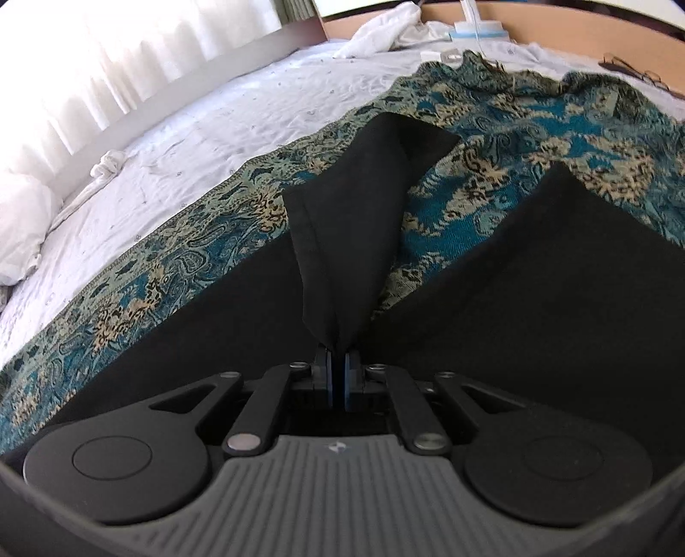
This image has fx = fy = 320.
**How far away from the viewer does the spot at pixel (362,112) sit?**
14.5 inches

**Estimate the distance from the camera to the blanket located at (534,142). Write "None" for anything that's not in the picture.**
9.2 inches

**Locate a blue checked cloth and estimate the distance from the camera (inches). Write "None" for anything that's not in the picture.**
None

